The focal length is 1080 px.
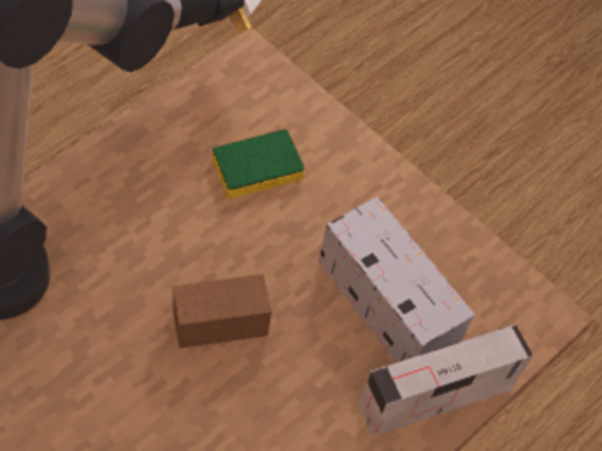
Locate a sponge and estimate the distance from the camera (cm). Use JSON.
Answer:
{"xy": [257, 164], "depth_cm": 135.9}

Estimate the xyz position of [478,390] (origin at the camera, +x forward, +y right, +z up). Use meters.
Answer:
(1.216, 0.193, -0.181)

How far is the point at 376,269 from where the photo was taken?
1226 millimetres

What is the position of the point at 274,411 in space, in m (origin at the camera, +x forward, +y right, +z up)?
(1.220, -0.030, -0.208)

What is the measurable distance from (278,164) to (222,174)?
0.072 meters

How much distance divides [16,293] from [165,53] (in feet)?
4.876

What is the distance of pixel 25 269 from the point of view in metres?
1.198

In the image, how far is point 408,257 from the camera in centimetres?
123.9

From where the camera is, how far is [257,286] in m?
1.228

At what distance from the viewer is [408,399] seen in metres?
1.148

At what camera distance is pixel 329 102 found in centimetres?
145.3

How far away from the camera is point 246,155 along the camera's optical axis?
1.364 m

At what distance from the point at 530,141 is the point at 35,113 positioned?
1158mm

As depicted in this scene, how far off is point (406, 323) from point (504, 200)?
135.1 centimetres

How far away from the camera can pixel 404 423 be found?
1.221 metres

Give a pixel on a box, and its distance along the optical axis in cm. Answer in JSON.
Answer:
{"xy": [392, 283], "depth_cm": 121.9}
